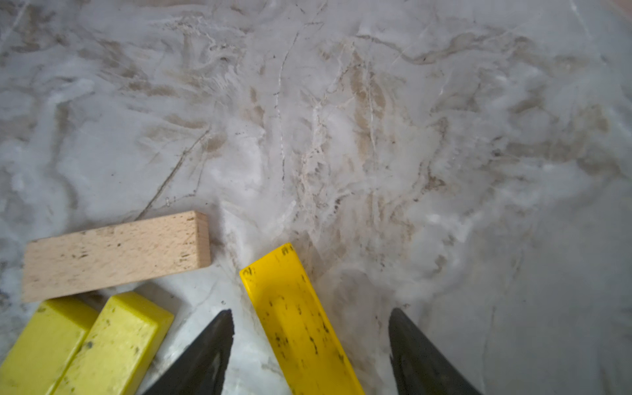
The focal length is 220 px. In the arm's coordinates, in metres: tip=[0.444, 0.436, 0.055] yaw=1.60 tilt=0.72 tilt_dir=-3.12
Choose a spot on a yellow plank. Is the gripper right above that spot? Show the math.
Yellow plank: pixel (283, 280)
Going straight down, the gripper lands at: (312, 314)
Error right in the image ≈ -0.015 m
Error up in the image ≈ 0.014 m
Image right, in the arm's axes = (cos(yaw), sin(yaw)) = (cos(1.60), sin(1.60)) = (-0.029, 1.000)
Image up, in the arm's axes = (-sin(yaw), cos(yaw)) = (-1.000, -0.029)
Move = error right · image right + error up · image up = -0.015 · (-0.029, 1.000) + 0.014 · (-1.000, -0.029) = (-0.014, -0.015) m
Target = tip + move = (0.444, 0.436) + (-0.014, -0.015) = (0.430, 0.421) m
Length of the move = √((-0.014)² + (-0.015)²) = 0.021 m
Lined up (within 0.02 m)? 0.021 ≥ 0.02, so no
